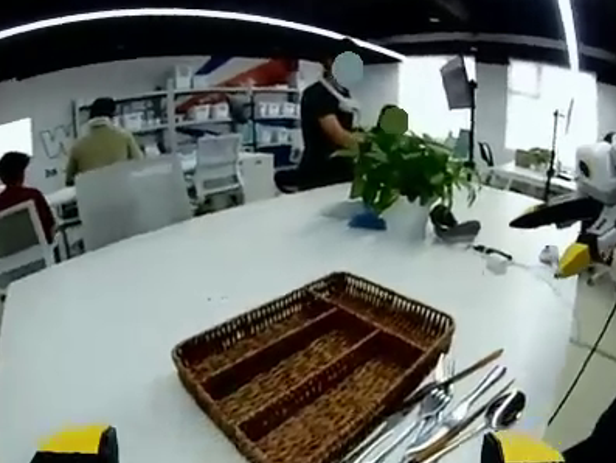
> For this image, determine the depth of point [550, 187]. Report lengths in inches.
95.3 in from the camera.
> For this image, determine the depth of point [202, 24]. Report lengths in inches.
174.6 in from the camera.
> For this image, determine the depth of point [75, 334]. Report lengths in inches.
19.6 in from the camera.
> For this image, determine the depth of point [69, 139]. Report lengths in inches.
164.3 in from the camera.
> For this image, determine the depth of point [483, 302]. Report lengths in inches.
23.1 in from the camera.
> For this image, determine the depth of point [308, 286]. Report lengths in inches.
22.8 in from the camera.
